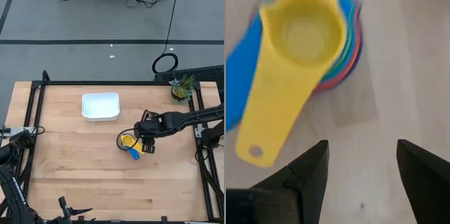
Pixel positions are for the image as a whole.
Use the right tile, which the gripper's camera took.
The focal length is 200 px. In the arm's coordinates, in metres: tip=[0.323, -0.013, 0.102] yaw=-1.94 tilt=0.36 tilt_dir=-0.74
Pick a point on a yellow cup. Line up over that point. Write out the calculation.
Yellow cup: pixel (301, 37)
Going straight down, the gripper lands at: (339, 127)
Gap right in the image: about -0.034 m
Gap up in the image: about 0.069 m
Image right, in the arm's axes = (cos(yaw), sin(yaw)) = (cos(-1.94), sin(-1.94)) = (-0.361, -0.933)
Image up, in the arm's axes = (-sin(yaw), cos(yaw)) = (0.933, -0.361)
Move = gap right * image right + gap up * image up = -0.034 * (-0.361, -0.933) + 0.069 * (0.933, -0.361) = (0.077, 0.007) m
Goal = tip + move = (0.323, -0.013) + (0.077, 0.007) = (0.400, -0.006) m
Distance to move = sqrt(0.077^2 + 0.007^2) = 0.077 m
Lined up already (within 0.02 m)? 0.077 >= 0.02, so no
